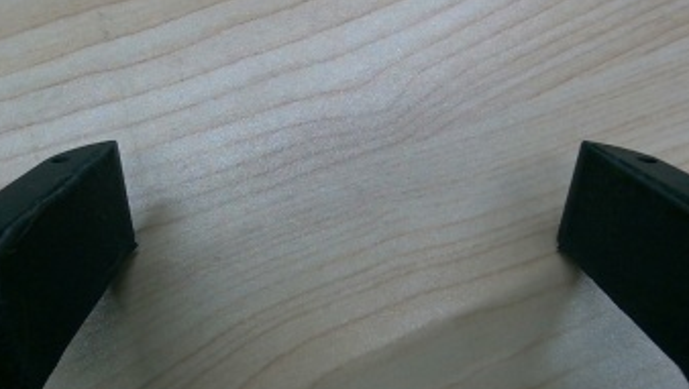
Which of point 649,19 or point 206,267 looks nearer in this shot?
point 206,267

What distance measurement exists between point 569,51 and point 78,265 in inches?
4.81

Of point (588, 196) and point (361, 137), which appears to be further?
point (361, 137)

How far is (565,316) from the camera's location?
95 millimetres

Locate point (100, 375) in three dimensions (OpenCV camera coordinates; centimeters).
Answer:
(-4.7, 3.5, 8.4)

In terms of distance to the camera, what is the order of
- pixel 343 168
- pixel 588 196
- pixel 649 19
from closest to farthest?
pixel 588 196 < pixel 343 168 < pixel 649 19

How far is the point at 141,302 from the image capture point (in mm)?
89

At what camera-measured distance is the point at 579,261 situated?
0.092m

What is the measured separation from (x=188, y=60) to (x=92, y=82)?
0.024m

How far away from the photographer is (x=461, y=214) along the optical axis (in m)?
0.100

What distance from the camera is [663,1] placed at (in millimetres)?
125

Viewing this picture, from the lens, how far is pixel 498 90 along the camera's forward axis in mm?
111

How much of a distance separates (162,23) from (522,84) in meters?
0.094

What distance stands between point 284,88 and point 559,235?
7.1 cm

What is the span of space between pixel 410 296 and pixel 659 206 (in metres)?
0.046

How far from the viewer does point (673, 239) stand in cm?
6.5

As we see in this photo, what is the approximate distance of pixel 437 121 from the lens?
0.107 meters

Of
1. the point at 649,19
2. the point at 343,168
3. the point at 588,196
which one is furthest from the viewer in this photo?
the point at 649,19

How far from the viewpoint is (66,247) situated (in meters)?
0.064

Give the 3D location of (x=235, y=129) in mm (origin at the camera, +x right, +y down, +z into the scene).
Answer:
(-26, -15, 102)

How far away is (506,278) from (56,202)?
3.37 inches

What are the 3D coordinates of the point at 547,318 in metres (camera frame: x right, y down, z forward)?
(0.042, 0.026, 0.095)
